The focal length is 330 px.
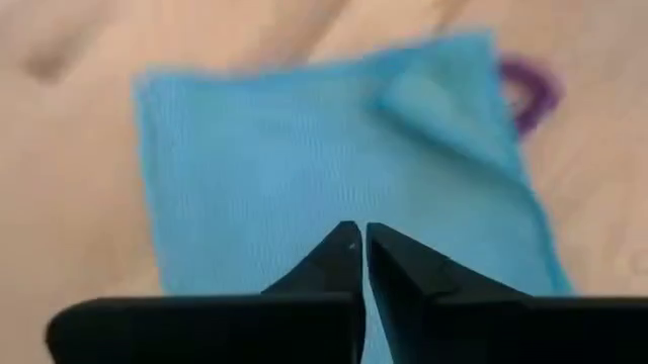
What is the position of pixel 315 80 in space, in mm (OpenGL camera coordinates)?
(-4, 43, -138)

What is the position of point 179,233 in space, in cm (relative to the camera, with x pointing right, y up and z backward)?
(-5.5, -1.9, -12.5)

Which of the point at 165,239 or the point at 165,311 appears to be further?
the point at 165,239

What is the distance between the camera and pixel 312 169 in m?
0.132

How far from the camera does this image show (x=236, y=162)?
131mm

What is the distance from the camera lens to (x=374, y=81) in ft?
0.450

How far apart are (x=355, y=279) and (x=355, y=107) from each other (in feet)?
0.290

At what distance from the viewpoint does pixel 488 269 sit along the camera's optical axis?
0.403ft

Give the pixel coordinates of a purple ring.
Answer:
(527,86)

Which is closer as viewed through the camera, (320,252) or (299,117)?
(320,252)

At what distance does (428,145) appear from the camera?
0.134 m

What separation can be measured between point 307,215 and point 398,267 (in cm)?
6.1

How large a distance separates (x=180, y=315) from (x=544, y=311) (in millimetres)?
38

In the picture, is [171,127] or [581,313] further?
[171,127]

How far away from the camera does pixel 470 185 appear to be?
131 mm

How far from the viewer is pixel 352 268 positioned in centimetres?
6.9

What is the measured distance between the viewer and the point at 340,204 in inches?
5.08

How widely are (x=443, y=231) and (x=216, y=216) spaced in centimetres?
8.7
